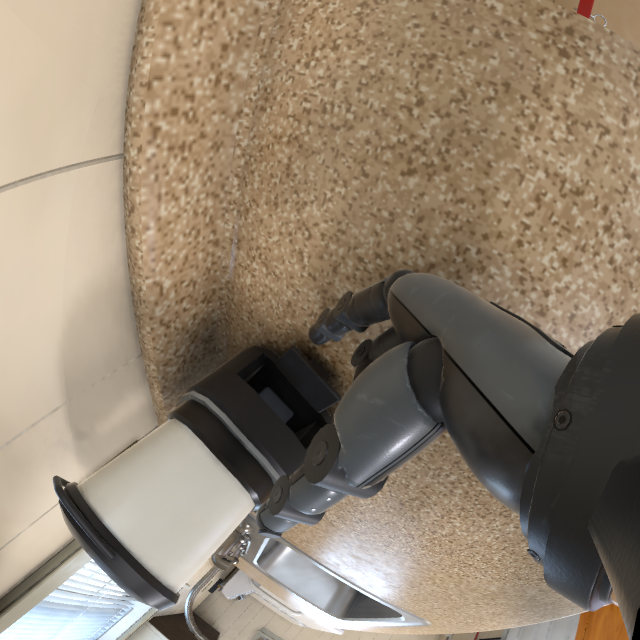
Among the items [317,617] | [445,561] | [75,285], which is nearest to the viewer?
[75,285]

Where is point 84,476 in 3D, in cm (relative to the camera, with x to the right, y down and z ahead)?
(-25.2, 16.7, 25.9)

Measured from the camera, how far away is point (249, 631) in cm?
186.8

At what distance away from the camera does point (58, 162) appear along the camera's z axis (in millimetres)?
125

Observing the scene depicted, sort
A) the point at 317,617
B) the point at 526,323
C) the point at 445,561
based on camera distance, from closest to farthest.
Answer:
the point at 526,323 < the point at 445,561 < the point at 317,617

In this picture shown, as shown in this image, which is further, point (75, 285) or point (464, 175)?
point (75, 285)

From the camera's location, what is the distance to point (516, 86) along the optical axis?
108 millimetres

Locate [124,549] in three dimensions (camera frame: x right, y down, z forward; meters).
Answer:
(-0.118, 0.138, 0.138)

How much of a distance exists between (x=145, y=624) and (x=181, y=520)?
1.275m

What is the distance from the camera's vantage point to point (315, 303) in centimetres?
23.6

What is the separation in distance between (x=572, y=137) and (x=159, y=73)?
8.41 inches

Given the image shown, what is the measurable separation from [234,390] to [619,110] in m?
0.297

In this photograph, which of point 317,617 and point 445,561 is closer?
point 445,561

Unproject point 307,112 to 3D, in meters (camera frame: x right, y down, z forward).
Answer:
(-0.008, -0.126, 0.172)

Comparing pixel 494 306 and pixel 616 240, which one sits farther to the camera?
pixel 616 240

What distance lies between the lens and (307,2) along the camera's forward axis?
0.435 feet

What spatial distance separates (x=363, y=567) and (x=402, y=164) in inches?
22.00

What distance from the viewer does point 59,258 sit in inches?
6.19

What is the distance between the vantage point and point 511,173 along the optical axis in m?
0.130

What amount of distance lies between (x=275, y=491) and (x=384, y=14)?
0.241 metres

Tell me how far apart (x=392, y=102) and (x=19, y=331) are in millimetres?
263

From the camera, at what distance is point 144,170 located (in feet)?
0.536

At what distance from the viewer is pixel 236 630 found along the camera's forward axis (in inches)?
72.74
